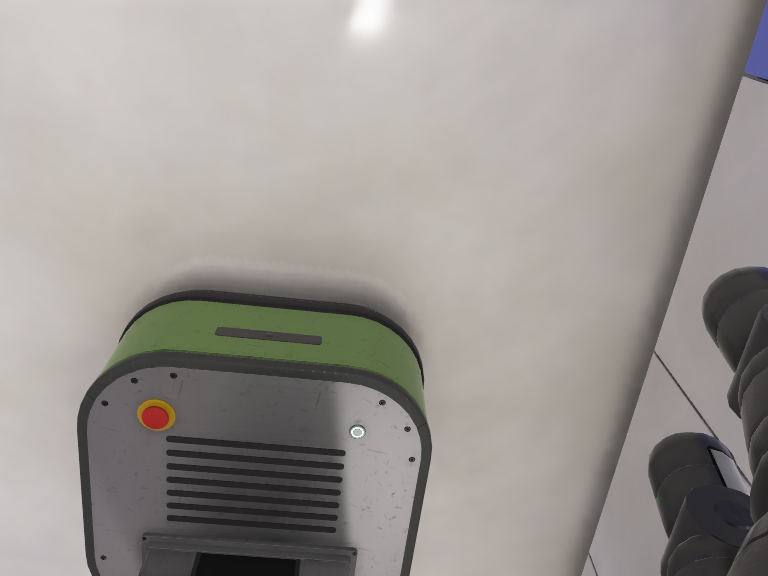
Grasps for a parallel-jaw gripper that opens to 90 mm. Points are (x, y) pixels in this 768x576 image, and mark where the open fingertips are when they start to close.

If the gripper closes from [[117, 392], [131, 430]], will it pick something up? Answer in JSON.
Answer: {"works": false, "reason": "misses"}

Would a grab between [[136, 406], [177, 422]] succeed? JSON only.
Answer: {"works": true}

